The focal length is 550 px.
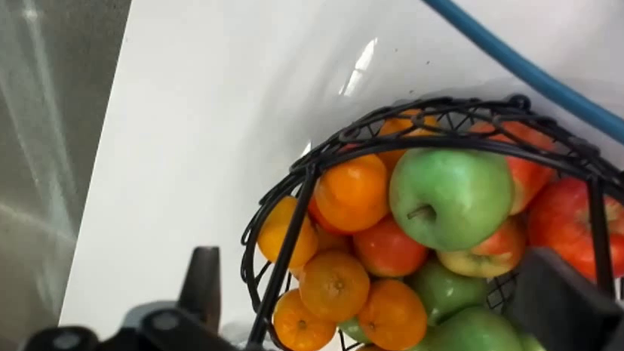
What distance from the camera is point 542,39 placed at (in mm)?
381

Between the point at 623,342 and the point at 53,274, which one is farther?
the point at 53,274

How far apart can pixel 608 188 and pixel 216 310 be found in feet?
0.86

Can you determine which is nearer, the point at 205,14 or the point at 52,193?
the point at 205,14

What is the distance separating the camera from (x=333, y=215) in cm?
36.4

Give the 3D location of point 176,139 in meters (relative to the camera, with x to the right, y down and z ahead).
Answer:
(-0.127, -0.034, 0.511)

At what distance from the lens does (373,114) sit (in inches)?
17.00

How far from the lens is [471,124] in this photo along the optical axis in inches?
15.97

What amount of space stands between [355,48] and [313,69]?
0.04m

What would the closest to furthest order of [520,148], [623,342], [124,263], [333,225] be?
[623,342]
[520,148]
[333,225]
[124,263]

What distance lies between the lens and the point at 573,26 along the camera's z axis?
1.220 ft

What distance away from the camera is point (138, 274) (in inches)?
26.12

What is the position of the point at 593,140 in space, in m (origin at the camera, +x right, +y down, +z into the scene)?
(0.197, -0.024, 0.413)

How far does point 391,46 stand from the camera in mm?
409

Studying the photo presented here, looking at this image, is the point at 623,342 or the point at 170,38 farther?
the point at 170,38

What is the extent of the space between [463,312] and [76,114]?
65.63 inches

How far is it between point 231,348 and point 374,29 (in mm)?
339

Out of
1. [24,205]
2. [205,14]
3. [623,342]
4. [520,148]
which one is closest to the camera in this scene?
[623,342]

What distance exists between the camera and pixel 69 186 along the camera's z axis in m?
2.05

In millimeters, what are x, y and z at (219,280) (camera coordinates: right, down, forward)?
(-24, 27, 140)

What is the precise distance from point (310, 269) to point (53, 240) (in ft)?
7.23

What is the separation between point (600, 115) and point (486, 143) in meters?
0.07

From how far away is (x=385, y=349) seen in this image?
438 millimetres
